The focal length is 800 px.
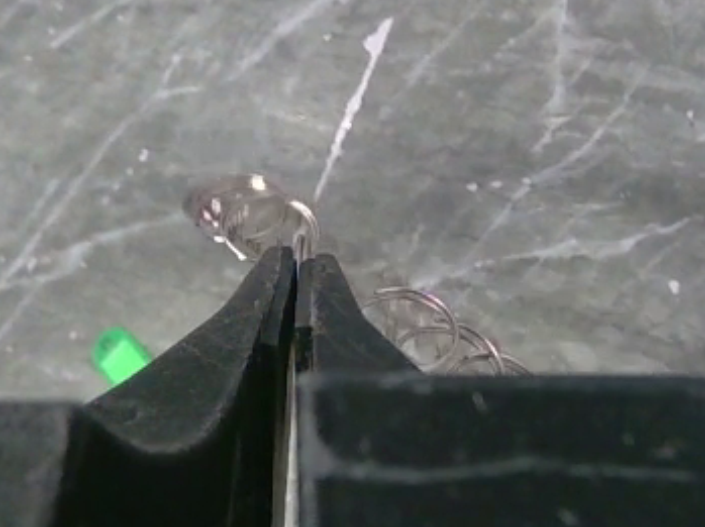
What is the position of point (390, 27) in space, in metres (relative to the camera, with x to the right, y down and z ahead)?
(0.019, -0.118, 0.387)

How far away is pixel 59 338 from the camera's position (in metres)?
0.402

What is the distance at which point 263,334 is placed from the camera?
10.3 cm

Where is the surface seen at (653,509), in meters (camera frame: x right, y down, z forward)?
(0.012, 0.009, 0.032)

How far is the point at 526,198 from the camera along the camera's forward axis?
35.0cm

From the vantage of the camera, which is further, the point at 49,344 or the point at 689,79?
the point at 49,344

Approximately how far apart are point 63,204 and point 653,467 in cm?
42.3

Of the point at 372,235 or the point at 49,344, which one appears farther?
the point at 49,344

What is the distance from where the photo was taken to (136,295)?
395 mm

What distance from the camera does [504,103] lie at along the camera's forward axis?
0.363m

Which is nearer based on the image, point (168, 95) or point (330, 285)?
point (330, 285)

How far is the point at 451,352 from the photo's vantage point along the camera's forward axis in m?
0.346

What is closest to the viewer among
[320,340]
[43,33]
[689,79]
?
[320,340]

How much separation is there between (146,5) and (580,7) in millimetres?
236

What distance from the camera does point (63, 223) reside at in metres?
0.417

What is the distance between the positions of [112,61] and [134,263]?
4.72 inches

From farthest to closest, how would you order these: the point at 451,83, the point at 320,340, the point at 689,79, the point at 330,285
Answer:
the point at 451,83, the point at 689,79, the point at 330,285, the point at 320,340

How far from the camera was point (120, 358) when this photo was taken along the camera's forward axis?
38.6 cm

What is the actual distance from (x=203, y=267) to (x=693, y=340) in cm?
22.0

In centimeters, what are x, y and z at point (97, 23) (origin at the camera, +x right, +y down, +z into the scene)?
(-14.7, -13.8, 44.1)

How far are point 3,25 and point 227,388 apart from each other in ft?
1.490

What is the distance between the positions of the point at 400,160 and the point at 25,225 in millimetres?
208

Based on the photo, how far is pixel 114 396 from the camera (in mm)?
83
